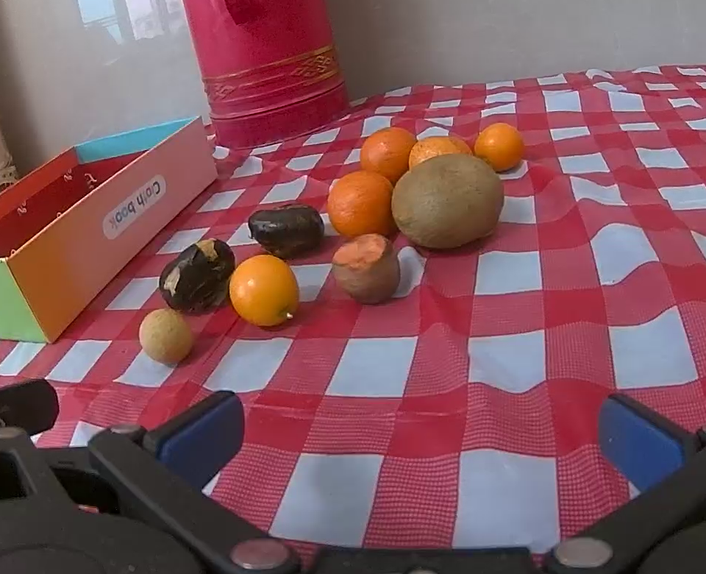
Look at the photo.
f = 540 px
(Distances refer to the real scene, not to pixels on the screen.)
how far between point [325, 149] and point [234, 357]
0.274 m or so.
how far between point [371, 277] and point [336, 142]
0.275 m or so.
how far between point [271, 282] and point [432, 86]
0.407 m or so.
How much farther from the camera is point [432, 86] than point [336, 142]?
0.082 m farther.
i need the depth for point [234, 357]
0.238 m, roughly.
